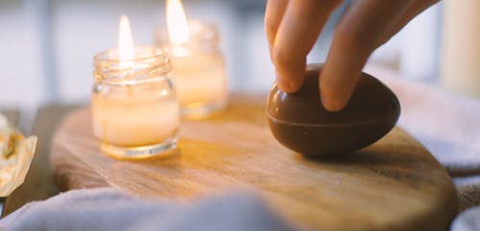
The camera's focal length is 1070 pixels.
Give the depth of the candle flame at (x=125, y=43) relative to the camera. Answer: 56 centimetres
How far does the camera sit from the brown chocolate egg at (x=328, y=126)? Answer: 49 centimetres
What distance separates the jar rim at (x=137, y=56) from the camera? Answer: 56 centimetres
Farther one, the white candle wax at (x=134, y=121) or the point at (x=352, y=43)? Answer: the white candle wax at (x=134, y=121)
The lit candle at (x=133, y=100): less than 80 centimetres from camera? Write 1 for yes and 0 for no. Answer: 1
